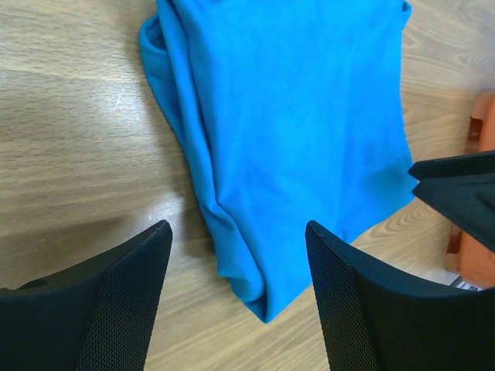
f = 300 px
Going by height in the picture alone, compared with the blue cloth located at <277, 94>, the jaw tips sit lower.
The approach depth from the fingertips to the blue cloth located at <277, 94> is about 3 in.
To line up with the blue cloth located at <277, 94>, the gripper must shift right.
